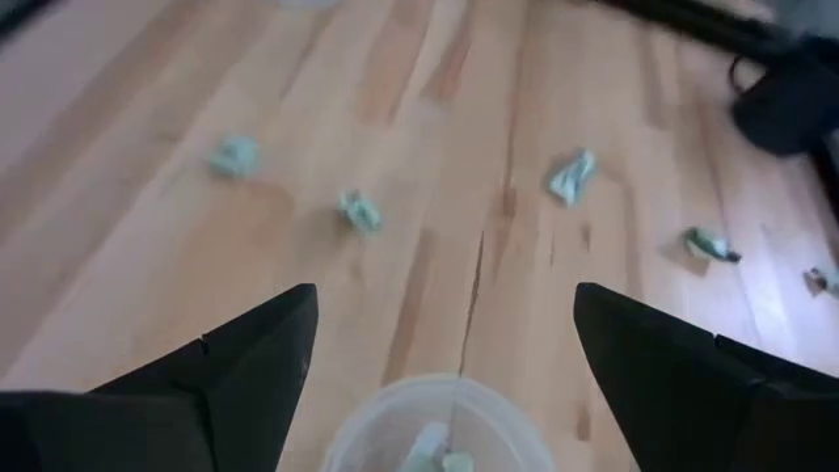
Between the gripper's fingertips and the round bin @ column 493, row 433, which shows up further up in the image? In the image, the gripper's fingertips appear further up.
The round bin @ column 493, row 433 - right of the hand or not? Yes
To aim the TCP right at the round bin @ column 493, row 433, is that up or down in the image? Go down.
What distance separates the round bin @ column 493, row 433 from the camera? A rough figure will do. 21 cm, roughly.
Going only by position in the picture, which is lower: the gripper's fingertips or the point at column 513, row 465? The point at column 513, row 465 is lower in the picture.
